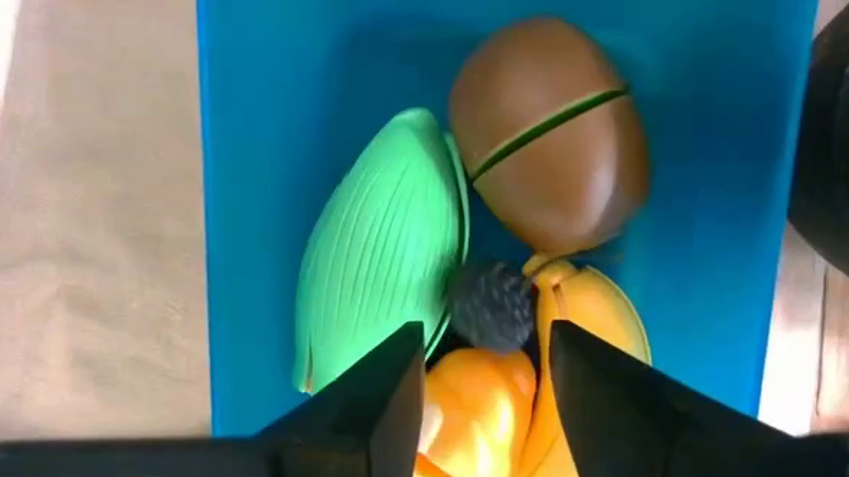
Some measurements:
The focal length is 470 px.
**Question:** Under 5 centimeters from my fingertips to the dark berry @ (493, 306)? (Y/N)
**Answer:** Y

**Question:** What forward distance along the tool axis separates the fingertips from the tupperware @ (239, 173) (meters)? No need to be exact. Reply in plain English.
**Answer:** For the fingertips to be even with the tupperware @ (239, 173), the arm must advance 0.08 meters.

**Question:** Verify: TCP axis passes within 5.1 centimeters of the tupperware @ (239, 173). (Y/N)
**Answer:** N

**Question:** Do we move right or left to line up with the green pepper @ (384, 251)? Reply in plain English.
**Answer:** For alignment with the green pepper @ (384, 251), the direction of travel is left.

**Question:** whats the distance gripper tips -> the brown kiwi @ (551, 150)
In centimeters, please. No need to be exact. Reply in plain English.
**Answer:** From the fingertips, the distance to the brown kiwi @ (551, 150) comes to 5 centimeters.

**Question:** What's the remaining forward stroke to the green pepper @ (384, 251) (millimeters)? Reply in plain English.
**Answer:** Measured along the approach axis, the fingertips are short of the green pepper @ (384, 251) by 24 millimeters.

